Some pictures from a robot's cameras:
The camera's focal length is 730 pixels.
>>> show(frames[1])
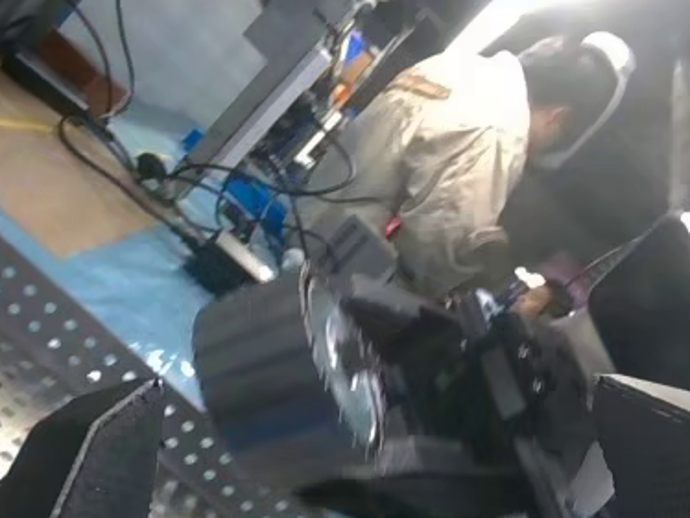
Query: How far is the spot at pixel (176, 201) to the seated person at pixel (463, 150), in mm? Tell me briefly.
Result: My estimate is 495 mm.
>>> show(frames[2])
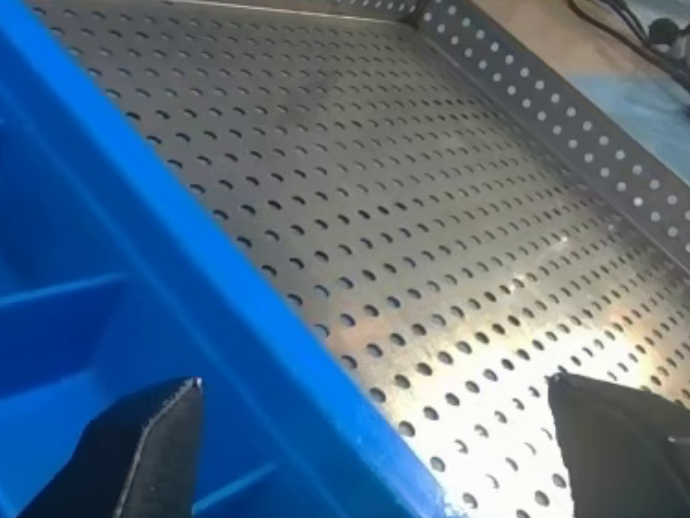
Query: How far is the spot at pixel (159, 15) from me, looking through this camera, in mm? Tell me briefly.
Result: The spot at pixel (159, 15) sits about 362 mm away.
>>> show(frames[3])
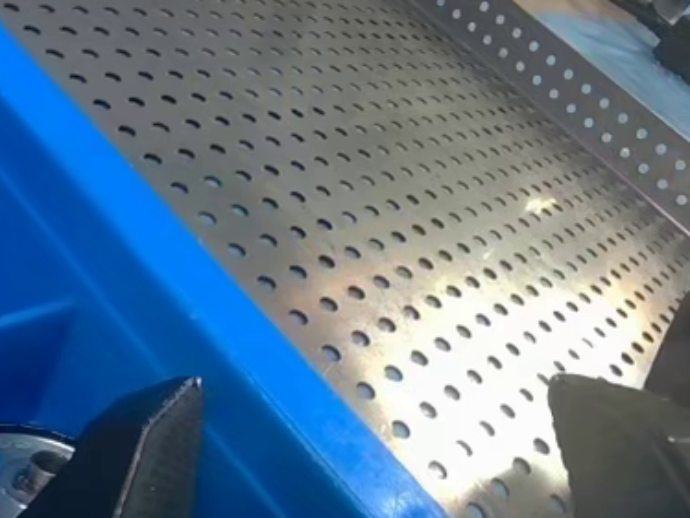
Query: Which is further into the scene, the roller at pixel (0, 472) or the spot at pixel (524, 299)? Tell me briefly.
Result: The spot at pixel (524, 299), I'd say.
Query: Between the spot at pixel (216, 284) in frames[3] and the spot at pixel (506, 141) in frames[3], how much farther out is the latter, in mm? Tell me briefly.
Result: The spot at pixel (506, 141) in frames[3] sits 292 mm further back.
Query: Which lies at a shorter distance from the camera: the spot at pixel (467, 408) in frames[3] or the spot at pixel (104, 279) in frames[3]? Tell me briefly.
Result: Pretty sure it's the spot at pixel (104, 279) in frames[3].
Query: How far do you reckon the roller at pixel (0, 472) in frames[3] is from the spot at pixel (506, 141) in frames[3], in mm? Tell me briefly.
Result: About 352 mm, straight-line.
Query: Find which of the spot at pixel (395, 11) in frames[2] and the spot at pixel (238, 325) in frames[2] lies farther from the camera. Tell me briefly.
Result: That's the spot at pixel (395, 11) in frames[2].
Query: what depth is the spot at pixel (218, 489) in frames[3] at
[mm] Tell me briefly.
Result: Estimated at 112 mm.
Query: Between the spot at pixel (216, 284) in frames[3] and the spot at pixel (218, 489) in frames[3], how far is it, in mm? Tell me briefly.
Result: It's about 34 mm.
